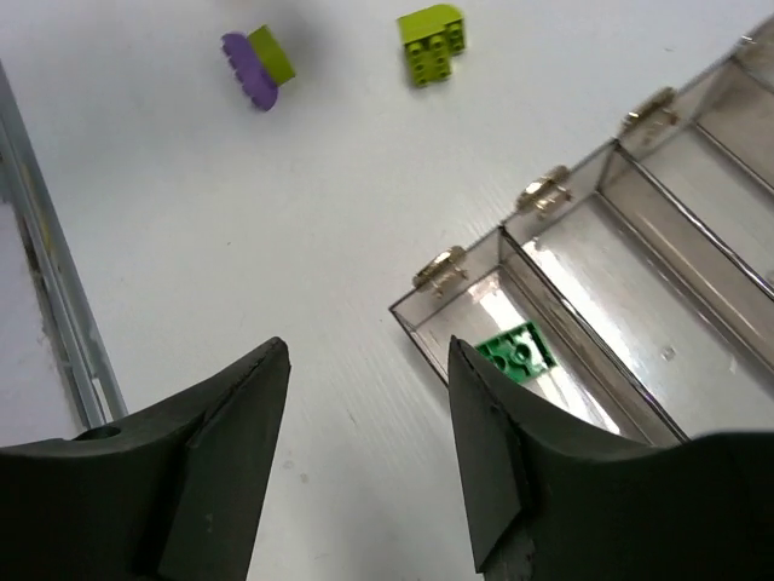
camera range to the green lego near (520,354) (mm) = 290
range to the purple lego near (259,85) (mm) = 379
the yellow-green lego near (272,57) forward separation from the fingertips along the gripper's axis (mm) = 308
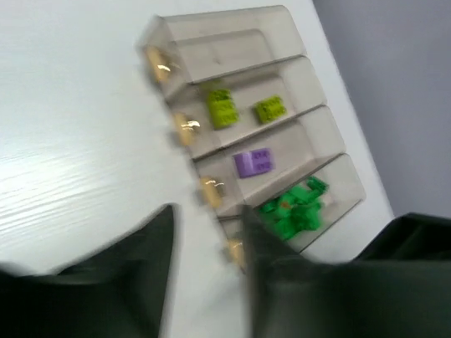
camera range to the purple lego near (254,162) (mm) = 447
